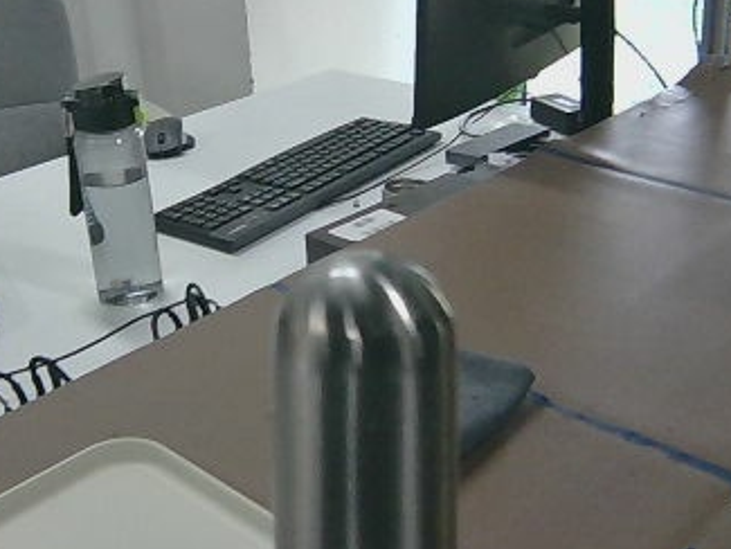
How far does pixel (244, 541) lie from the point of view of this shot (meters)?

0.59

What's the camera depth reading for pixel (244, 136) (meters)?

1.58

What is the distance between the camera and pixel (585, 318) (meters)?

0.82

Tell me the distance from the viewpoint to pixel (340, 169). I need it in meters.

1.38

Is pixel (630, 496) nearer the camera than pixel (408, 160), or is it the reverse?

pixel (630, 496)

How far away from the viewer does pixel (509, 147) sit (meters)?

1.40

